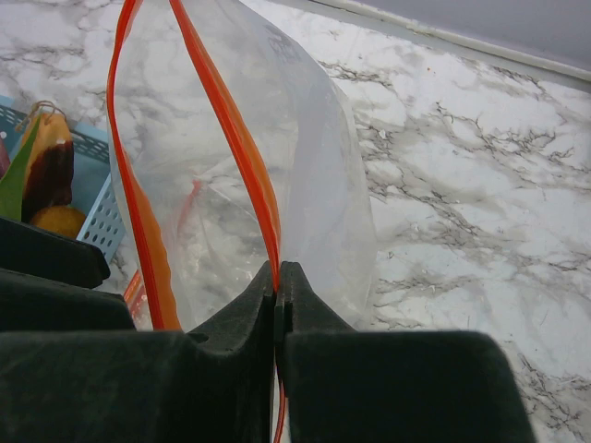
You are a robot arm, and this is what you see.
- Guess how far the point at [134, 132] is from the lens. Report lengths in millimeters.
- About 450 millimeters
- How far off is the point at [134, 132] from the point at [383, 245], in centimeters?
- About 33.4 centimeters
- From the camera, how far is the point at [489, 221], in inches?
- About 16.5 inches
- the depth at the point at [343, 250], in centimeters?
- About 41.7 centimeters
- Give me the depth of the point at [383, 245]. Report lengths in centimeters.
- About 41.7 centimeters
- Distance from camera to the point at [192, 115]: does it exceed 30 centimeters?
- Yes
